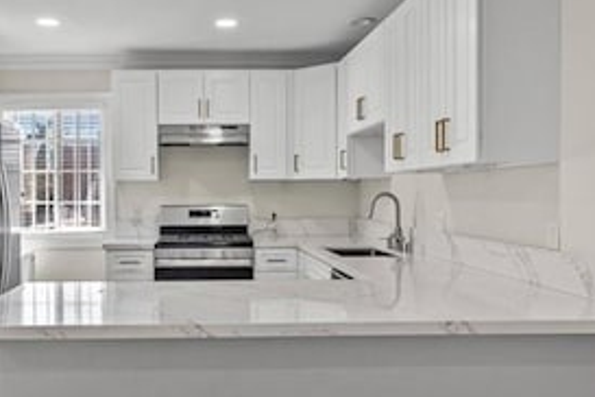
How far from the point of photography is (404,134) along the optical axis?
3735 millimetres

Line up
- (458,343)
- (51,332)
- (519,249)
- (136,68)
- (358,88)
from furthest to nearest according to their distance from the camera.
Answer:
(136,68), (358,88), (519,249), (458,343), (51,332)

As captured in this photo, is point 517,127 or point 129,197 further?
point 129,197

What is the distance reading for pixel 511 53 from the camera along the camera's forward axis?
285 centimetres

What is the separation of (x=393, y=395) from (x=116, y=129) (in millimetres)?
3808

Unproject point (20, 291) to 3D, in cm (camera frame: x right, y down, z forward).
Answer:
(-107, 36, 271)

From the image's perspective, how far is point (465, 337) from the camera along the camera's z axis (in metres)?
2.48

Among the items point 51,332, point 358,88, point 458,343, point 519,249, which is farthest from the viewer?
point 358,88

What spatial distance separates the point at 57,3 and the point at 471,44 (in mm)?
2462

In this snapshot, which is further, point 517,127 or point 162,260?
point 162,260

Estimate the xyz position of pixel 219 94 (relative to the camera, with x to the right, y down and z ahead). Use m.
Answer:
(-0.63, -0.81, 5.66)

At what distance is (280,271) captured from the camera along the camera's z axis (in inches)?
214

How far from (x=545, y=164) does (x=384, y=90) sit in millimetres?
1283

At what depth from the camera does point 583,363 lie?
8.44 ft

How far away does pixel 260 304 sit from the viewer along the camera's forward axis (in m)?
2.52

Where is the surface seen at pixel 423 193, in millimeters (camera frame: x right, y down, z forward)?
(768, -37, 4677)

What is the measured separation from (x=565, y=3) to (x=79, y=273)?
4.34 m

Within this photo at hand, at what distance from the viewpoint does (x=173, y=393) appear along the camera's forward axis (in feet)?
7.76

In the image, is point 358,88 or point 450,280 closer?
point 450,280

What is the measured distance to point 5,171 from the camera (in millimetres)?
4641

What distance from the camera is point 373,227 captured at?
5671 millimetres

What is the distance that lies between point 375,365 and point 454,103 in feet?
3.76

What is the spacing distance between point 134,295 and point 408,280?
1.34 metres
